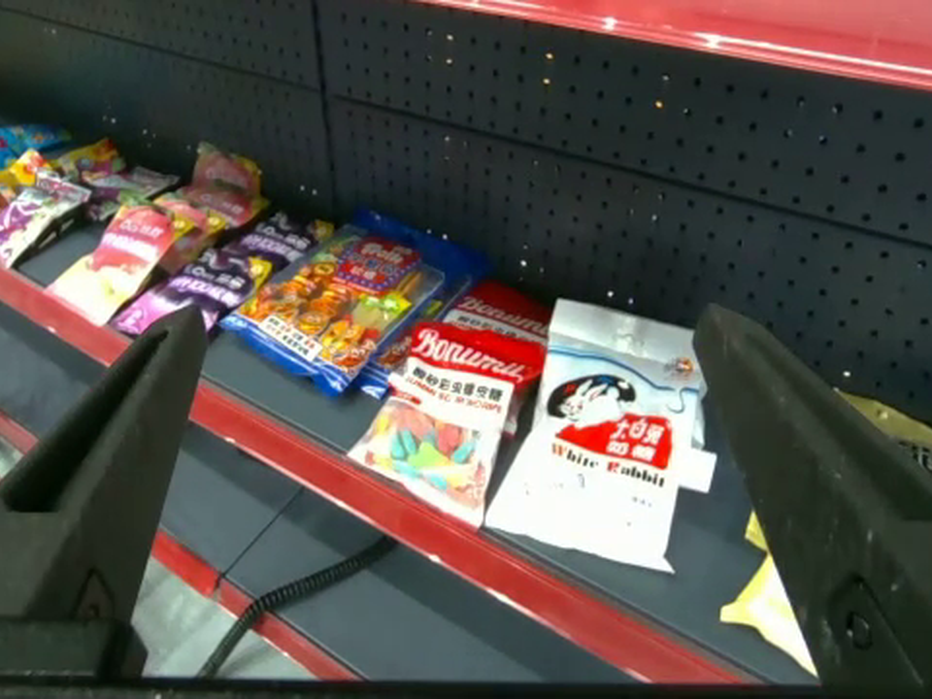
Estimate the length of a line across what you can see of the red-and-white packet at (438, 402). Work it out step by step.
Physical size ≈ 11.1 cm
Edges: (391, 380), (502, 432)
Apparent size = √((502 - 391)² + (432 - 380)²) = 123 px
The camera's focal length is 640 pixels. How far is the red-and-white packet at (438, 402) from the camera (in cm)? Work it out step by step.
Depth = focal length · physical size / apparent size = 640 · 11.1 / 123 = 57.8 cm
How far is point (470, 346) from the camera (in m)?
0.584
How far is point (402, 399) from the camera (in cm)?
56.9
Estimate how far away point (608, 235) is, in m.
0.623
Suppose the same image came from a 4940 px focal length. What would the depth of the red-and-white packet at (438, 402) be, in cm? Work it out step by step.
Depth = focal length · physical size / apparent size = 4940 · 11.1 / 123 = 445.8 cm
